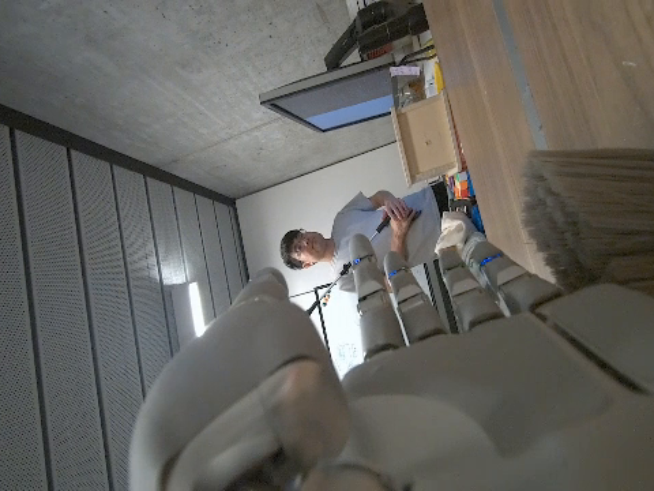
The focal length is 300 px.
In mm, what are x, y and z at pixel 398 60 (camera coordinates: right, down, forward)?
(188, -435, 785)

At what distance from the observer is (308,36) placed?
4.258 feet

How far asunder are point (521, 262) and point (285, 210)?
2.350 meters

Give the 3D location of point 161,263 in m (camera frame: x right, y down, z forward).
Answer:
(-0.972, 0.105, 1.886)

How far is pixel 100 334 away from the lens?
145.8cm

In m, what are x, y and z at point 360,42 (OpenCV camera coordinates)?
(0.073, -0.386, 0.644)

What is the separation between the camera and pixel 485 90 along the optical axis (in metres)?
0.330

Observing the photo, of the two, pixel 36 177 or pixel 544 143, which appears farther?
pixel 36 177

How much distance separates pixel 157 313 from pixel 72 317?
41.1 cm

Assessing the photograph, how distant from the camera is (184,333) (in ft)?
6.029

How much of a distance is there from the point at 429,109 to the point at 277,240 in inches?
82.76

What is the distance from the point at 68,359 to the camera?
4.309 feet

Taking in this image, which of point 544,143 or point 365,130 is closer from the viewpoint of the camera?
point 544,143

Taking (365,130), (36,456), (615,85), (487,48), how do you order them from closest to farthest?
(615,85)
(487,48)
(36,456)
(365,130)

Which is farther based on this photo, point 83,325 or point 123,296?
point 123,296

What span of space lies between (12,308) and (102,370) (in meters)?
0.399

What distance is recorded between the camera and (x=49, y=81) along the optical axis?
51.21 inches

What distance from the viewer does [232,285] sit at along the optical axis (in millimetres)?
2425

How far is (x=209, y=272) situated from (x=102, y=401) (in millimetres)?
972

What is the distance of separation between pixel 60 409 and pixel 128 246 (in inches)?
29.77

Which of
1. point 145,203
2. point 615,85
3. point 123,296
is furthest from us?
point 145,203

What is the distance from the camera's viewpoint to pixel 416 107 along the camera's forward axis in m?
0.596

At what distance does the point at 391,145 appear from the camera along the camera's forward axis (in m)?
2.393
